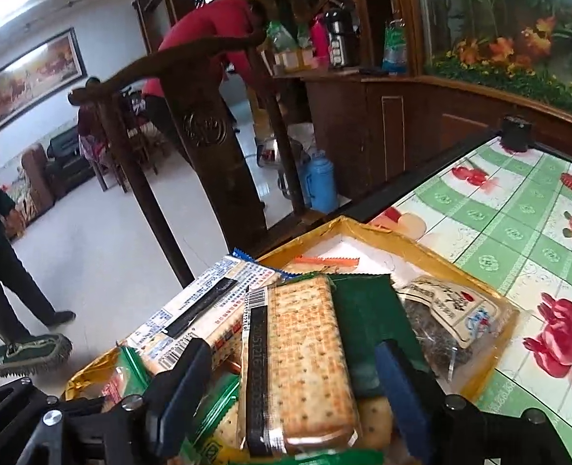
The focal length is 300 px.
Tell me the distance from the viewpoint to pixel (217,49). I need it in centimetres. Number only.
53.7
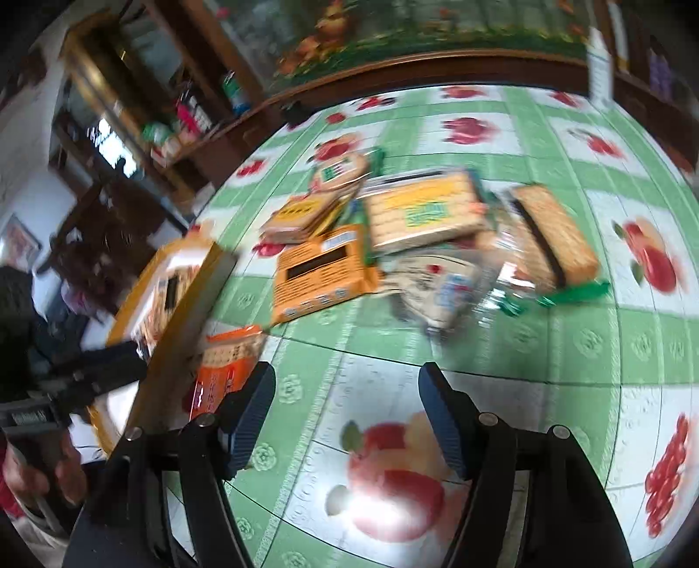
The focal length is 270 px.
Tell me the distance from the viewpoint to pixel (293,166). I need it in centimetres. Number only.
39.6
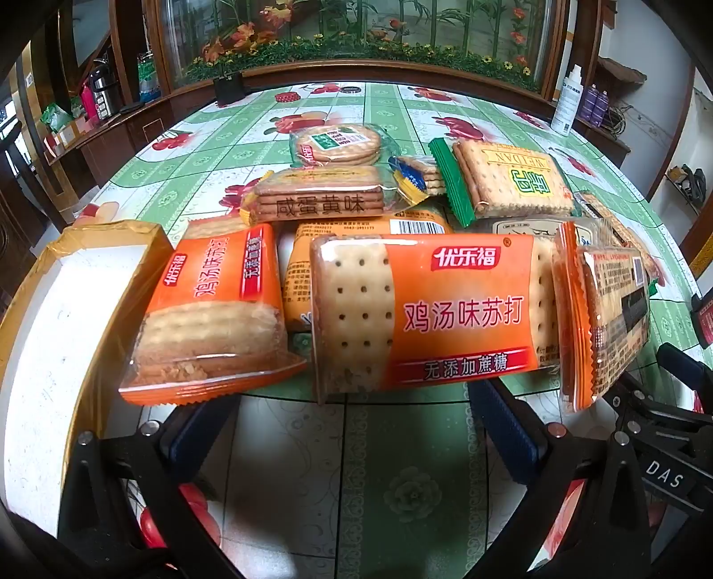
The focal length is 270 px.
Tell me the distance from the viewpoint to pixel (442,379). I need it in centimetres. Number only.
8.6
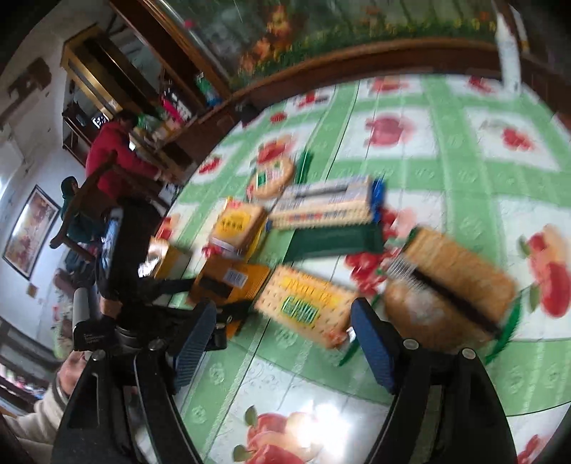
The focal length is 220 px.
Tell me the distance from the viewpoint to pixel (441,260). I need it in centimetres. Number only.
11.4
